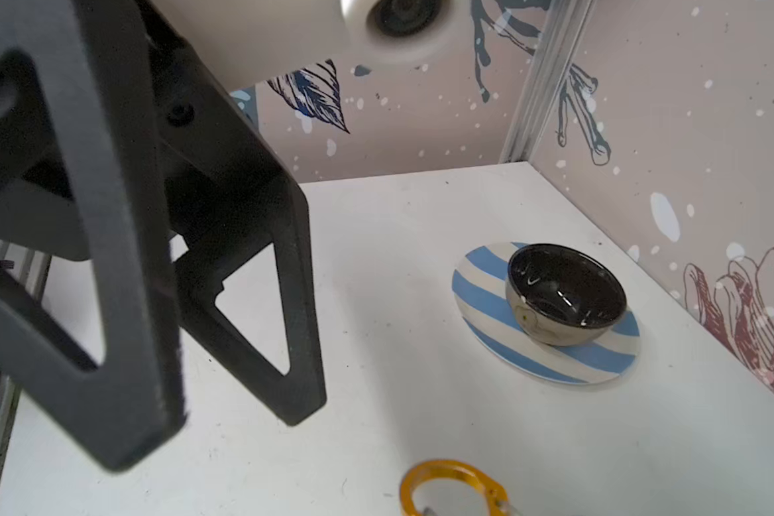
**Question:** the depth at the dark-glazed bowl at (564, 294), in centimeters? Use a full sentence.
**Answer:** The dark-glazed bowl at (564, 294) appears at a camera distance of 47.3 centimeters.

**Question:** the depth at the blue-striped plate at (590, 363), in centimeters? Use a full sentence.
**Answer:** The blue-striped plate at (590, 363) appears at a camera distance of 45.0 centimeters.

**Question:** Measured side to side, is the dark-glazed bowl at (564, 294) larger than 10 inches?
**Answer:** no

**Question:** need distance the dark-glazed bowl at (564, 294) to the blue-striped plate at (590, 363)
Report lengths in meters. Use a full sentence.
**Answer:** From the dark-glazed bowl at (564, 294) to the blue-striped plate at (590, 363) it is 0.070 meters.

